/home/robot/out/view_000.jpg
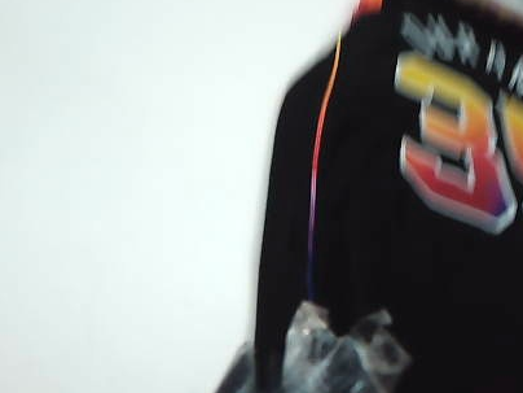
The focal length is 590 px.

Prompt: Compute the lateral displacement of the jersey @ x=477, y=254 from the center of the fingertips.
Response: 110 millimeters to the right

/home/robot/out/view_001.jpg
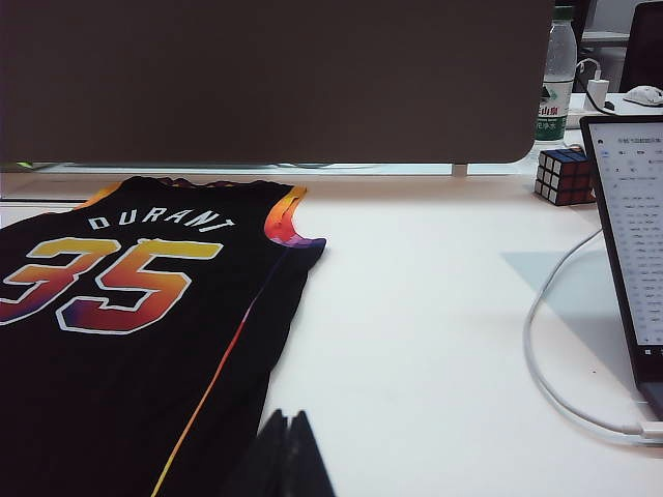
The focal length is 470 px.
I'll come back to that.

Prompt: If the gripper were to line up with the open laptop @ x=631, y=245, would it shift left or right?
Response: right

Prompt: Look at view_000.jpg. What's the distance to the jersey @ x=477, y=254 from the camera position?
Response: 383 millimeters

